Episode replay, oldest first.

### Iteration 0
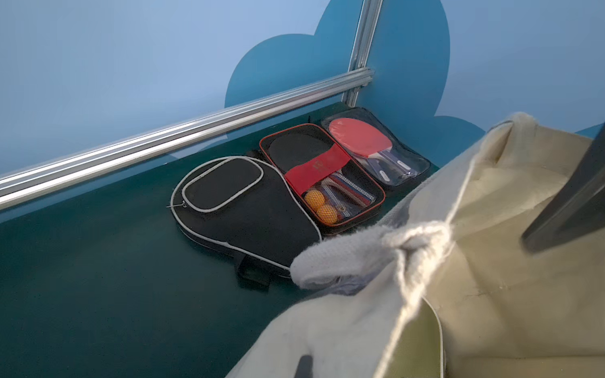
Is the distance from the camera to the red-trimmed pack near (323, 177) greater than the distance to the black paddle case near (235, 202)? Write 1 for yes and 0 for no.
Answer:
1
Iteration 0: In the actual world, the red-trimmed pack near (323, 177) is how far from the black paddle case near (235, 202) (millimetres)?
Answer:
Roughly 173 millimetres
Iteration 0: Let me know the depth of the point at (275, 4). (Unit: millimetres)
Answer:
Roughly 541 millimetres

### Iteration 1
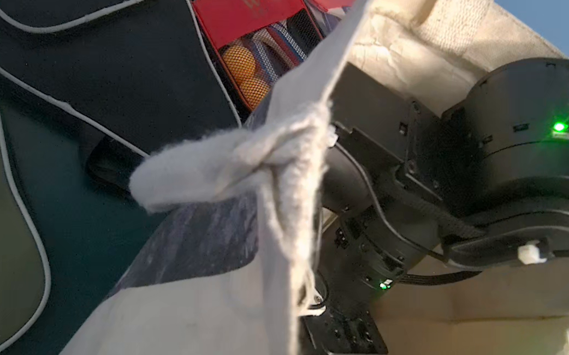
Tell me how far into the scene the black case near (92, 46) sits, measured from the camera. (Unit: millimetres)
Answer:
Roughly 315 millimetres
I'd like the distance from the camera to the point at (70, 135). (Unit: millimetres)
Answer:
Roughly 307 millimetres
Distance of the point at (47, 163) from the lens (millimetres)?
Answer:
Roughly 294 millimetres
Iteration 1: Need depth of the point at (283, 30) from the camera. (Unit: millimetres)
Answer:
Roughly 441 millimetres
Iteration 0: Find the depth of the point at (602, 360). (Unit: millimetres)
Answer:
Roughly 183 millimetres
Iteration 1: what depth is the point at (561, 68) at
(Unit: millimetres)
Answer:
Roughly 137 millimetres
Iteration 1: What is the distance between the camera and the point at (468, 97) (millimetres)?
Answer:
Roughly 154 millimetres
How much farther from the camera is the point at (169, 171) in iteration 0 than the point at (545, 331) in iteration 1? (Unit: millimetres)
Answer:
296 millimetres
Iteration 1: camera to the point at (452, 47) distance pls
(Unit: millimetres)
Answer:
Roughly 148 millimetres
